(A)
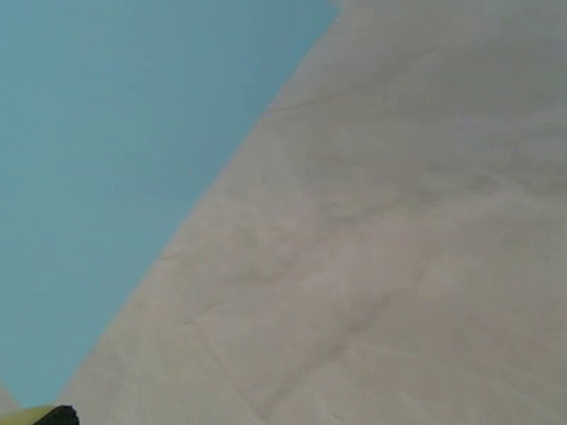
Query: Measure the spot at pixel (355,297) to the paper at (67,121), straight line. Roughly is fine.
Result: 13 cm
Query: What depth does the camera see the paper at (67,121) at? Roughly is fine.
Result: 23 cm
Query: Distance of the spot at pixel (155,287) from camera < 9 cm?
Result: no
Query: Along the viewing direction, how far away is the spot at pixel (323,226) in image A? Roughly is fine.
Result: 18 cm
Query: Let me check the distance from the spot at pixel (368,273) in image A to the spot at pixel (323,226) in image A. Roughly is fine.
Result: 2 cm
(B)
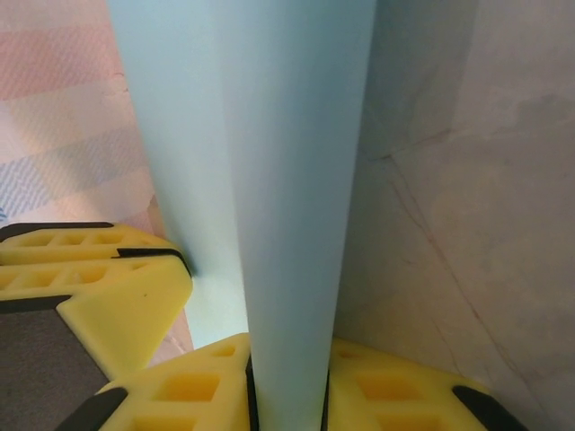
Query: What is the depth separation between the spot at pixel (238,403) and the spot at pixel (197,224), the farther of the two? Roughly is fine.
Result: 5 cm
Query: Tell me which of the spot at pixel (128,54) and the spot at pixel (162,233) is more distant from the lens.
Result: the spot at pixel (162,233)
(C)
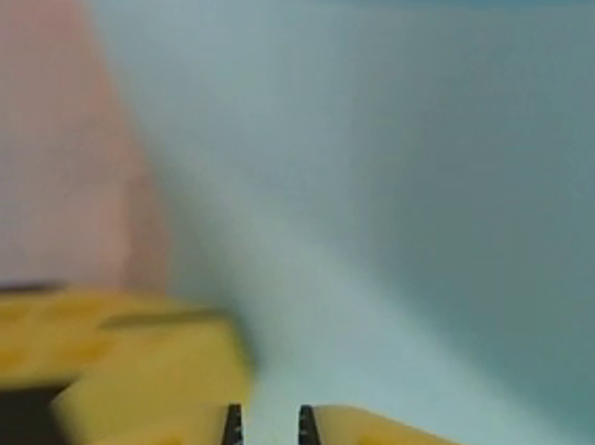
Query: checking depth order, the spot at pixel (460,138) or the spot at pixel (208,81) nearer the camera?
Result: the spot at pixel (460,138)
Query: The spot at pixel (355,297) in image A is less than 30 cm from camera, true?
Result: yes
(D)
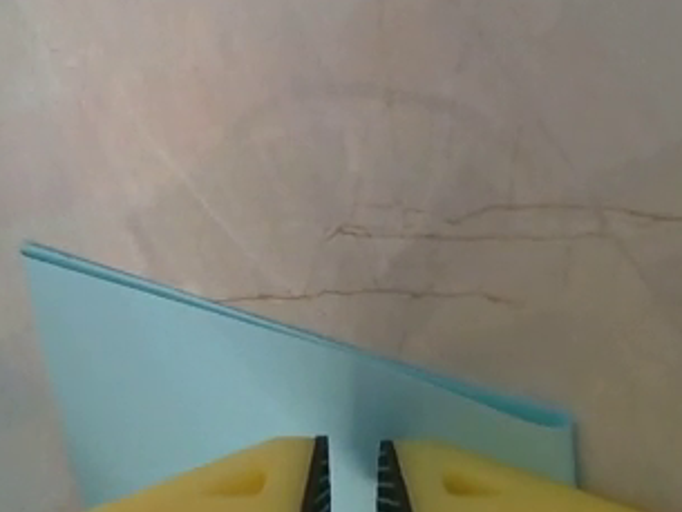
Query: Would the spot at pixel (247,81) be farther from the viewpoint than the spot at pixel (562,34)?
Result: yes
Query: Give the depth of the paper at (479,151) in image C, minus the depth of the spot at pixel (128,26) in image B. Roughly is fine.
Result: 2 cm
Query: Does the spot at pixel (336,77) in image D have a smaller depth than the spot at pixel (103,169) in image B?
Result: yes
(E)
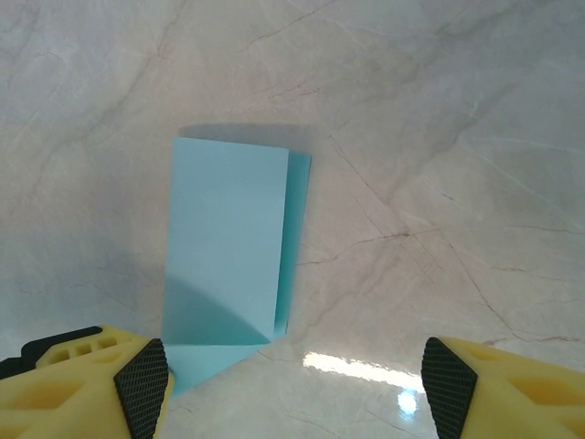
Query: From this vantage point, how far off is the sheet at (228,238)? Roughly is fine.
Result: 21 cm
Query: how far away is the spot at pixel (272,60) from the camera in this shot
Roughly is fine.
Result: 19 cm
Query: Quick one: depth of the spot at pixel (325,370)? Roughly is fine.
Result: 19 cm
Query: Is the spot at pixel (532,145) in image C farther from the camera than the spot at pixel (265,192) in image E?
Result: no
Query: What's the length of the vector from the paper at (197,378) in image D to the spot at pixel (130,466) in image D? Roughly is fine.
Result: 3 cm
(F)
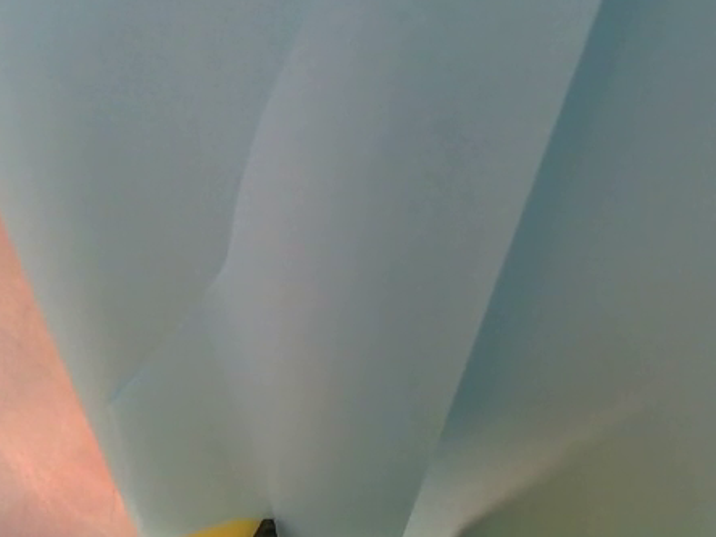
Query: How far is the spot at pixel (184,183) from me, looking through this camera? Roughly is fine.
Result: 7 cm
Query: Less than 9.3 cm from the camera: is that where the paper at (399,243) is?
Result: yes
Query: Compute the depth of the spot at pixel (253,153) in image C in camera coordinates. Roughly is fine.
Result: 14 cm
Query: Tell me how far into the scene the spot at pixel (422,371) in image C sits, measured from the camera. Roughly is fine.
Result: 13 cm
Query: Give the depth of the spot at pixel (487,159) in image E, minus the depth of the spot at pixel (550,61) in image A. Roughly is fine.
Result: -2 cm
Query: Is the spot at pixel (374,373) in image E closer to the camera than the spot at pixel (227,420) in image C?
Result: no
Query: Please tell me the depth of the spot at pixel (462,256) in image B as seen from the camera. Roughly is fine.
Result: 5 cm
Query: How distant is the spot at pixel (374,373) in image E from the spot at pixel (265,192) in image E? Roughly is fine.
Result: 11 cm
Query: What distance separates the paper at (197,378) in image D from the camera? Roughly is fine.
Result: 12 cm
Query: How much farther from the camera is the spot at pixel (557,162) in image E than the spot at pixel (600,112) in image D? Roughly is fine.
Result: 6 cm
